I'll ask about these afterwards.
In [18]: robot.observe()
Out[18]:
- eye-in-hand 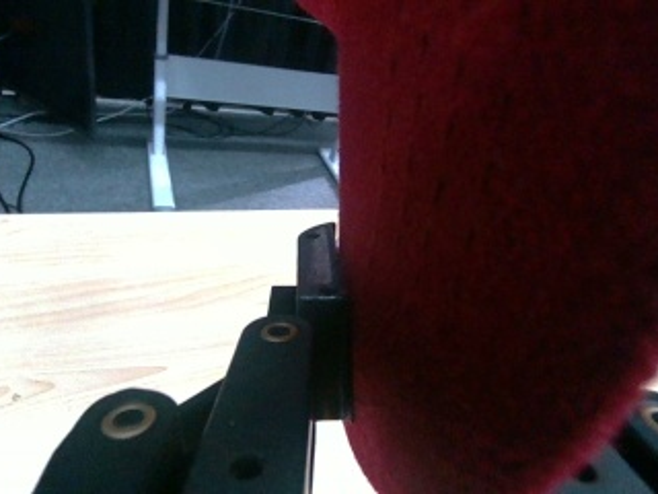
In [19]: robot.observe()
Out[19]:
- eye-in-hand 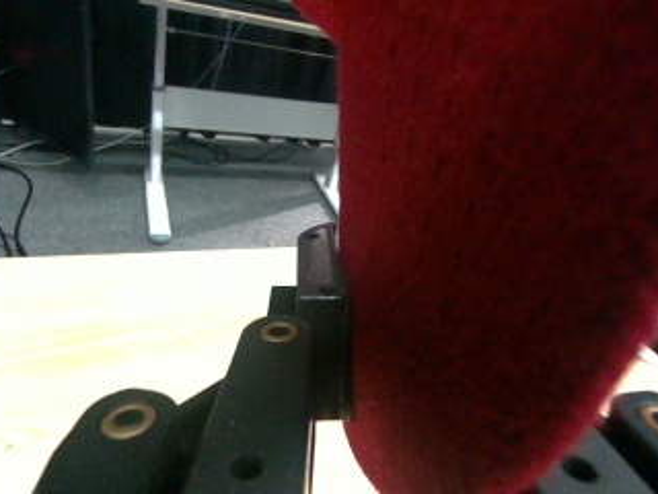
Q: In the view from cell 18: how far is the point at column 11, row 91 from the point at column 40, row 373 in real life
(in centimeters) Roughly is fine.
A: 182 cm.
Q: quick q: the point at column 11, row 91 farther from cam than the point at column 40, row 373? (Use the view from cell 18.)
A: Yes.
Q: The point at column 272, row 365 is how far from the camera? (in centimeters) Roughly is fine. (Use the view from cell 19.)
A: 7 cm.
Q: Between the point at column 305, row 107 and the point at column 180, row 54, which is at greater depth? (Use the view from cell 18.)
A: The point at column 305, row 107.
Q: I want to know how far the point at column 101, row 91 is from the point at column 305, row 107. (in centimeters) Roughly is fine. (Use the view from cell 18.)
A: 81 cm.
